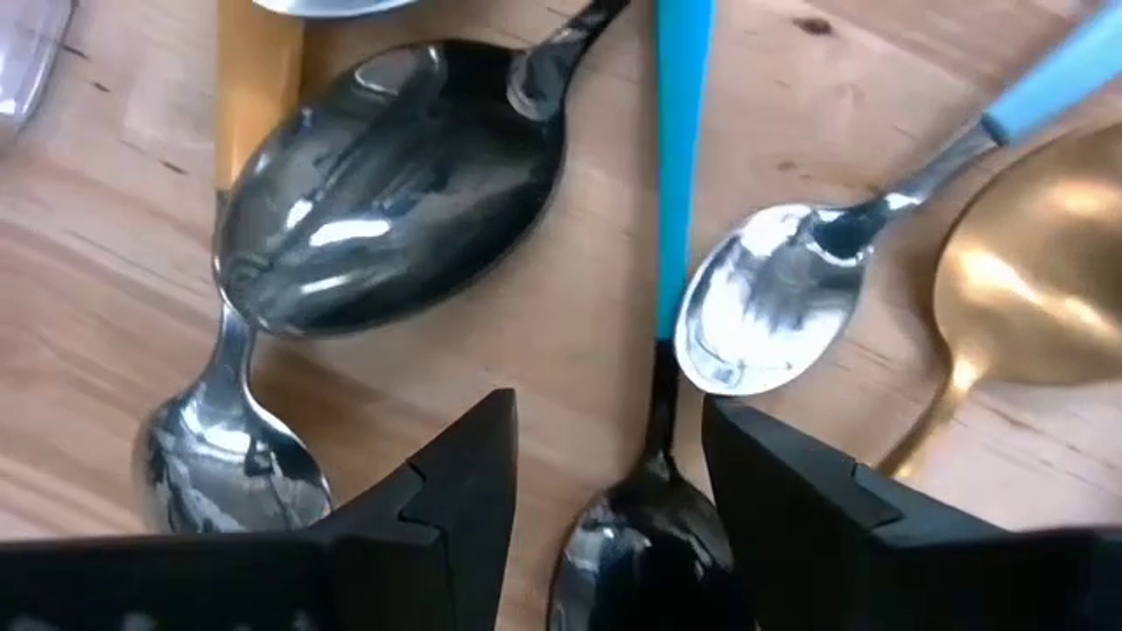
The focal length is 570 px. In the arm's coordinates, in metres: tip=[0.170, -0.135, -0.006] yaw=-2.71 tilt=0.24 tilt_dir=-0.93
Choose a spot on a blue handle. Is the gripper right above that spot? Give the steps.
Blue handle: at (674, 263)
Going straight down, the gripper lands at: (625, 398)
Offset right in the image ≈ 0.009 m
Offset up in the image ≈ 0.028 m
Image right, in the arm's axes = (cos(yaw), sin(yaw)) = (cos(-2.71), sin(-2.71)) = (-0.908, -0.418)
Image up, in the arm's axes = (-sin(yaw), cos(yaw)) = (0.418, -0.908)
Move = offset right × image right + offset up × image up = 0.009 × (-0.908, -0.418) + 0.028 × (0.418, -0.908) = (0.004, -0.029) m
New position = tip + move = (0.170, -0.135) + (0.004, -0.029) = (0.174, -0.164) m
Length of the move = √(0.004² + (-0.029)²) = 0.029 m
Lined up (within 0.02 m)? 0.029 ≥ 0.02, so no
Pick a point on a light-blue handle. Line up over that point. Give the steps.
Light-blue handle: at (1059, 83)
Going straight down, the gripper lands at: (625, 398)
Offset right in the image ≈ 0.077 m
Offset up in the image ≈ 0.060 m
Image right, in the arm's axes = (cos(yaw), sin(yaw)) = (cos(-2.71), sin(-2.71)) = (-0.908, -0.418)
Image up, in the arm's axes = (-sin(yaw), cos(yaw)) = (0.418, -0.908)
Move = offset right × image right + offset up × image up = 0.077 × (-0.908, -0.418) + 0.060 × (0.418, -0.908) = (-0.045, -0.087) m
New position = tip + move = (0.170, -0.135) + (-0.045, -0.087) = (0.125, -0.222) m
Length of the move = √((-0.045)² + (-0.087)²) = 0.098 m
Already lined up (within 0.02 m)? 0.098 ≥ 0.02, so no
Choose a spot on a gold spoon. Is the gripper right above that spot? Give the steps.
Gold spoon: at (1035, 279)
Going straight down, the gripper lands at: (625, 398)
Offset right in the image ≈ 0.075 m
Offset up in the image ≈ 0.025 m
Image right, in the arm's axes = (cos(yaw), sin(yaw)) = (cos(-2.71), sin(-2.71)) = (-0.908, -0.418)
Image up, in the arm's axes = (-sin(yaw), cos(yaw)) = (0.418, -0.908)
Move = offset right × image right + offset up × image up = 0.075 × (-0.908, -0.418) + 0.025 × (0.418, -0.908) = (-0.058, -0.054) m
New position = tip + move = (0.170, -0.135) + (-0.058, -0.054) = (0.112, -0.189) m
Length of the move = √((-0.058)² + (-0.054)²) = 0.079 m
Lined up (within 0.02 m)? 0.079 ≥ 0.02, so no
